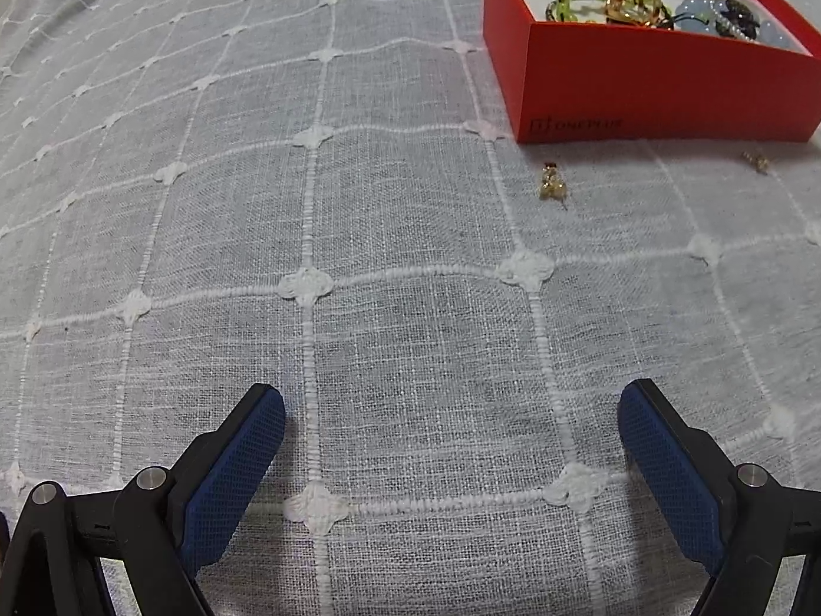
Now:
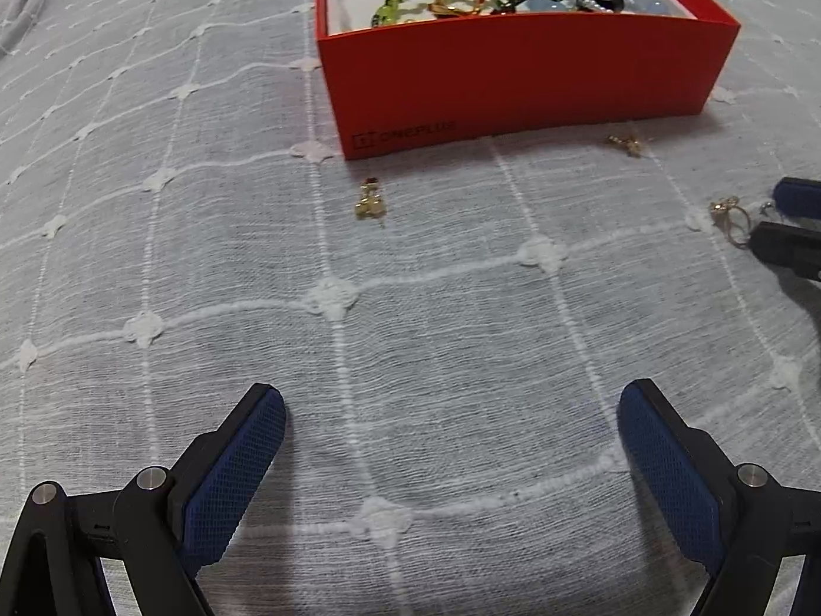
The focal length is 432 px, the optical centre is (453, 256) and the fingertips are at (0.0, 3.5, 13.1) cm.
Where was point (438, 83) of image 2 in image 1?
[623, 85]
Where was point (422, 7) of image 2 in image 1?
[588, 10]
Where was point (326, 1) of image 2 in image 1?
out of view
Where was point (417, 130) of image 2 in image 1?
[589, 124]
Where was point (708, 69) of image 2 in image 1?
[820, 104]
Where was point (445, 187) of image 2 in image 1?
[618, 179]
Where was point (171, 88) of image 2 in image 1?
[308, 51]
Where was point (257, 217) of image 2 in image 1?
[441, 185]
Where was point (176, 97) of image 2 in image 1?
[318, 59]
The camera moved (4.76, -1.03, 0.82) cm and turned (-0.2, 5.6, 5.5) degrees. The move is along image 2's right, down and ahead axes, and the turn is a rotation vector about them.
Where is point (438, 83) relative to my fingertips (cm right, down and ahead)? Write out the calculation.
Same point in image 1: (623, 85)
Lens distortion: too large to triangulate
Estimated depth ≈ 14.3 cm
Right of the camera ≈ -0.5 cm
Down from the camera ≈ -6.1 cm
Offset = (right, down, depth) - fingertips = (-0.5, -6.1, 14.3) - (0.0, 3.5, 13.1) = (-0.5, -9.6, 1.2) cm
Between the fingers? no
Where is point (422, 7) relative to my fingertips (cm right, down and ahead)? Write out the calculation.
Same point in image 1: (588, 10)
Lens distortion: too large to triangulate
Estimated depth ≈ 15.9 cm
Right of the camera ≈ -1.3 cm
Down from the camera ≈ -10.4 cm
Offset = (right, down, depth) - fingertips = (-1.3, -10.4, 15.9) - (0.0, 3.5, 13.1) = (-1.3, -13.9, 2.8) cm
Between the fingers? no
